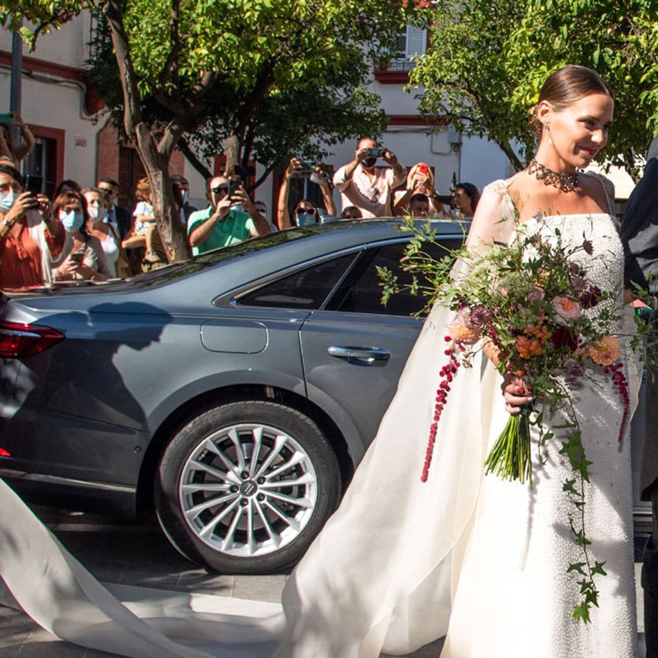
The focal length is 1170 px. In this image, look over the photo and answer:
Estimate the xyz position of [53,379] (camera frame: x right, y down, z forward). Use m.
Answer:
(-1.21, 0.22, 5.14)

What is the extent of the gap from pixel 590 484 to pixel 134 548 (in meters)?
2.85

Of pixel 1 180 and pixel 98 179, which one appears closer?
pixel 1 180

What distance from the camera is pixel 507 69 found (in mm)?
17141

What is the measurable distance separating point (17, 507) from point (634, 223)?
2.46m

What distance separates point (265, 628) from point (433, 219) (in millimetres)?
1713

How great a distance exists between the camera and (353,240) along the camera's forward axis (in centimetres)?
543

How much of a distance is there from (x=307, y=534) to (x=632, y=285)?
2205mm

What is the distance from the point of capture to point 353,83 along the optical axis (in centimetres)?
2558

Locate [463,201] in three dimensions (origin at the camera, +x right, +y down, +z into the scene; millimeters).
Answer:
(1025, -965, 8891)

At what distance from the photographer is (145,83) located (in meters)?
14.7

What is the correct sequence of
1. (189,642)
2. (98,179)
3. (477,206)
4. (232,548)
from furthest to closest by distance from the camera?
(98,179) > (232,548) > (189,642) > (477,206)

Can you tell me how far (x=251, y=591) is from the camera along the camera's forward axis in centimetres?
500

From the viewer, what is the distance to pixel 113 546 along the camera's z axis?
18.7 feet

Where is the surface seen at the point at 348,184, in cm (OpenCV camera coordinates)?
(15, -109, 881)

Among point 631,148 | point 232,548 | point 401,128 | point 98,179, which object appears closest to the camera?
point 232,548

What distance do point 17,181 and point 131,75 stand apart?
13.3ft

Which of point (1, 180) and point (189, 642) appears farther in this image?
point (1, 180)

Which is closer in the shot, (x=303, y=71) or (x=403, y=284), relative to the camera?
(x=403, y=284)

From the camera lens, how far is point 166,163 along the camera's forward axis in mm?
11656

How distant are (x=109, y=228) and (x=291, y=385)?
17.4ft

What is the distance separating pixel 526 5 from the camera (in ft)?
42.9

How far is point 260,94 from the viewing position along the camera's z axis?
19.6m
